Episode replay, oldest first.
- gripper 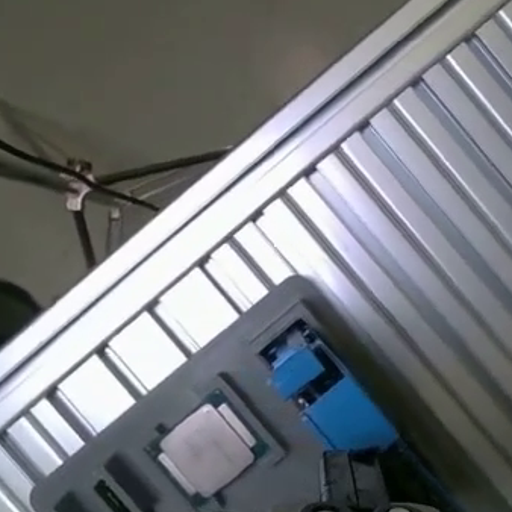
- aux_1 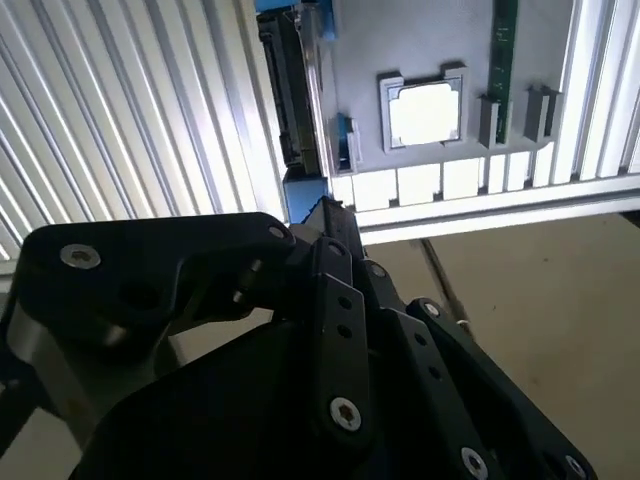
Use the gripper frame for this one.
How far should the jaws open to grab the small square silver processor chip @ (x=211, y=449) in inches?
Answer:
About 1.9 inches
